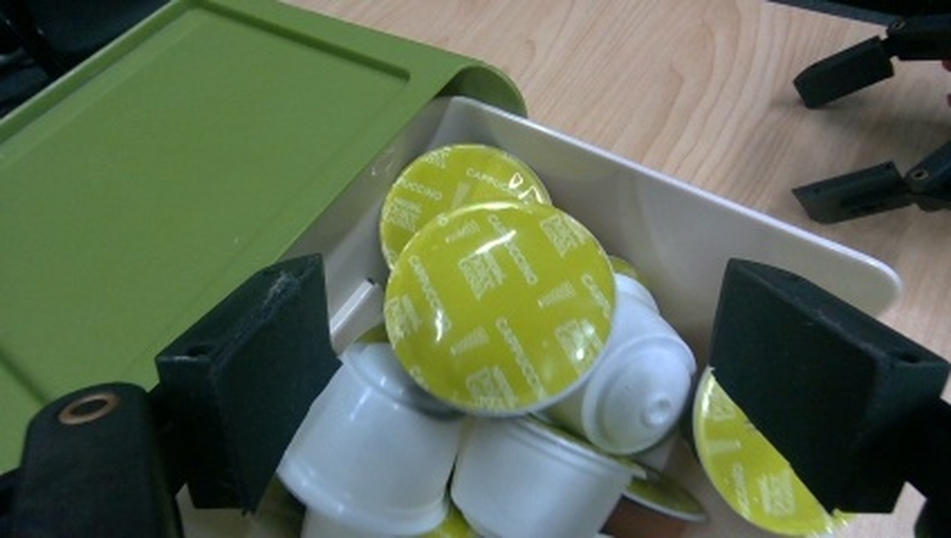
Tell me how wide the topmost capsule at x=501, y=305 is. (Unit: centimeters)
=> Approximately 5.2 centimeters.
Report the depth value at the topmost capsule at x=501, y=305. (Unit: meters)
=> Its depth is about 0.110 meters.
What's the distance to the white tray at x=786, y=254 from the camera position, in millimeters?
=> Its depth is about 120 millimeters.
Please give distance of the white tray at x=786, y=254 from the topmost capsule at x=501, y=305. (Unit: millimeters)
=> They're about 73 millimeters apart.
